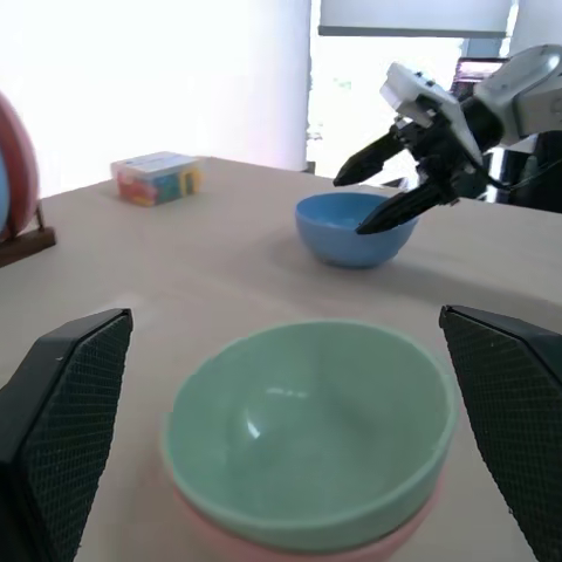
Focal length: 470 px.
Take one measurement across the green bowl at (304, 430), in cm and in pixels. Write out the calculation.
Physical size ≈ 12.8 cm
Edge pixels: (180, 391), (439, 473)
Size in pixels = √((439 - 180)² + (473 - 391)²) = 272 px
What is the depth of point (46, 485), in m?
0.061
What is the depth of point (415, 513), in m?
0.180
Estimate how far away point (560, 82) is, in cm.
36.9
